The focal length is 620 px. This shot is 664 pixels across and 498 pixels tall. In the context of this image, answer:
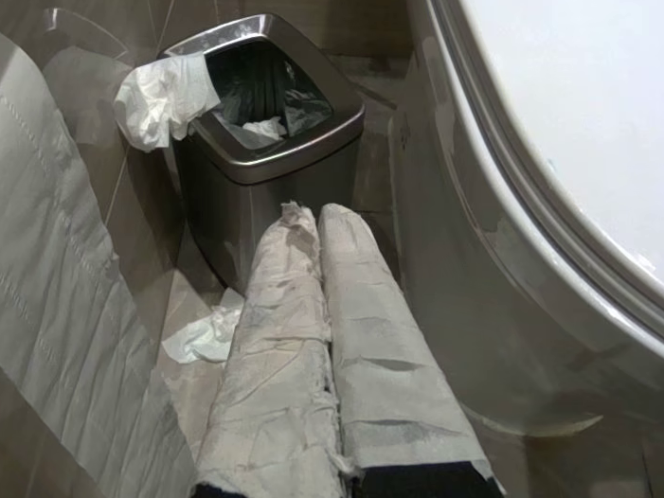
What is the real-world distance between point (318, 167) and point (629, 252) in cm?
36.9

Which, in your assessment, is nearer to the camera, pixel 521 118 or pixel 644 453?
pixel 521 118

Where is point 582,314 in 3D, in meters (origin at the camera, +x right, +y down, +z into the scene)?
(0.162, 0.044, 0.423)

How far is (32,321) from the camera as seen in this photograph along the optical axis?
23.3 cm

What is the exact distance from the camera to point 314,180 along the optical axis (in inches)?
27.67

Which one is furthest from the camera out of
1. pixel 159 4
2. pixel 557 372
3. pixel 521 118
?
pixel 159 4

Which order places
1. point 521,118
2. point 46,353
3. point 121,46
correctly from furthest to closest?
point 121,46
point 521,118
point 46,353

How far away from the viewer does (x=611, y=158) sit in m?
0.43

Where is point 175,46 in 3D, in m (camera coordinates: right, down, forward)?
(-0.183, -0.237, 0.713)

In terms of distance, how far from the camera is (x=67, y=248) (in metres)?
0.26

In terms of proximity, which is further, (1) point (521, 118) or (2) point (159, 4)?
(2) point (159, 4)

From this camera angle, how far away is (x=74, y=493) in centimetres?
53.5

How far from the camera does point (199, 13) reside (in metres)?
1.00

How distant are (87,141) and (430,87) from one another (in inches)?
12.55

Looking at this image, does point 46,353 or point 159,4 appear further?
point 159,4

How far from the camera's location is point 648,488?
2.514 ft

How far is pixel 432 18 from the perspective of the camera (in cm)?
55.0

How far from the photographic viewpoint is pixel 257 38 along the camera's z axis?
76.1cm

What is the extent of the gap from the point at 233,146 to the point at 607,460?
586mm

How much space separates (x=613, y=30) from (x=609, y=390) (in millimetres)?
267

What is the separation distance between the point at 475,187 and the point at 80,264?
31.6 cm

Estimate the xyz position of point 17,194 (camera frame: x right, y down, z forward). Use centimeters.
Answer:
(-11.6, -2.0, 21.6)

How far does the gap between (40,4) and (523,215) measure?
386 mm
